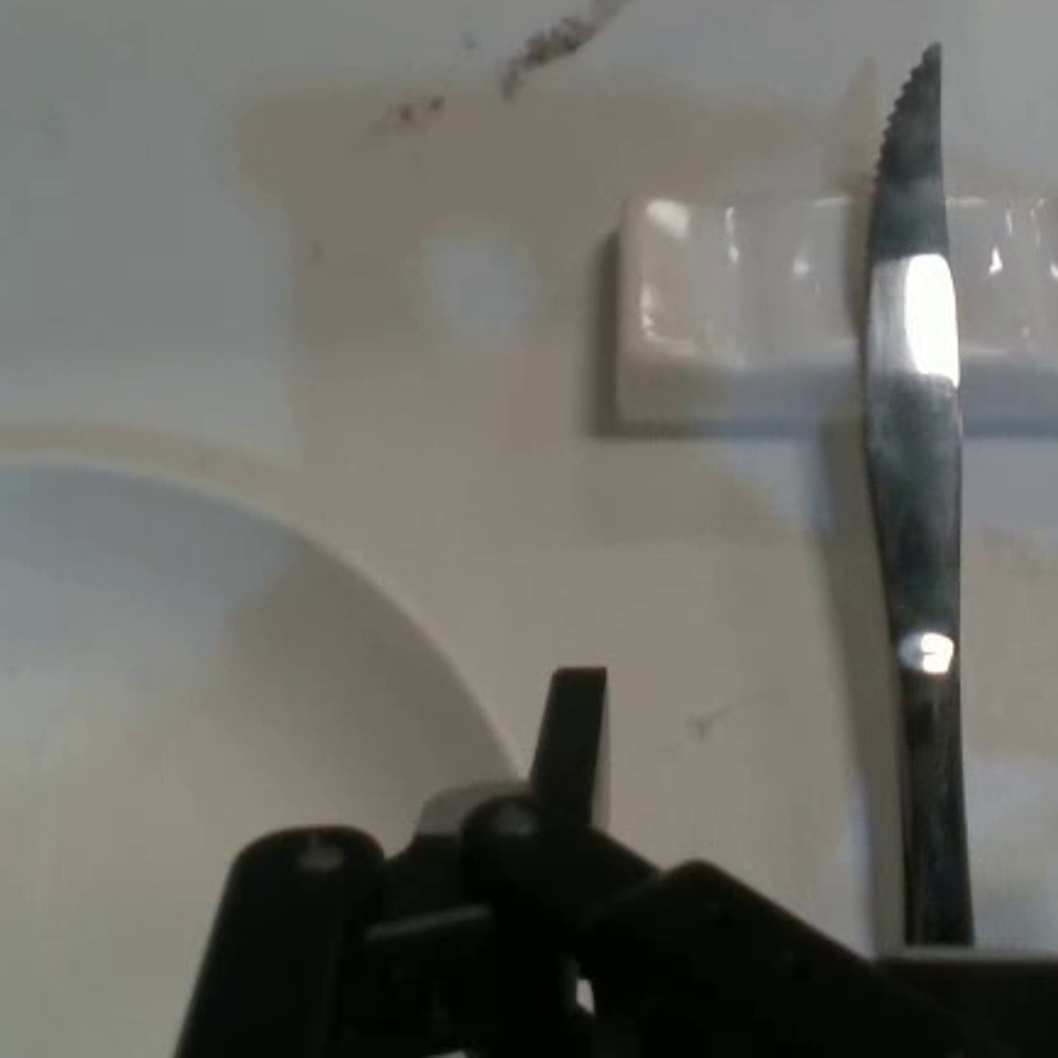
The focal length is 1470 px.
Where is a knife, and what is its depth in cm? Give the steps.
Location: (912, 318)
Edges: (872, 496), (960, 494)
Apparent size = √((960 − 872)² + (496 − 494)²) = 88 px
Physical size ≈ 1.6 cm
Distance = focal length × physical size / apparent size = 1470 × 1.6 / 88 = 26.7 cm
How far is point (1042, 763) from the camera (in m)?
0.255
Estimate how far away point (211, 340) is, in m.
0.279
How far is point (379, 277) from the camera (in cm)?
28.6
